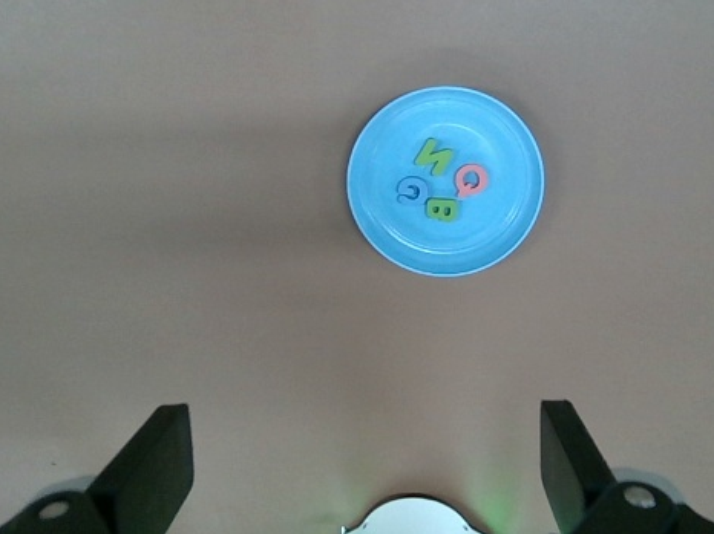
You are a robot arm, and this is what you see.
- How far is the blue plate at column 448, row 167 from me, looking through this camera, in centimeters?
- 61.3cm
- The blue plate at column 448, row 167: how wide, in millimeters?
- 198mm
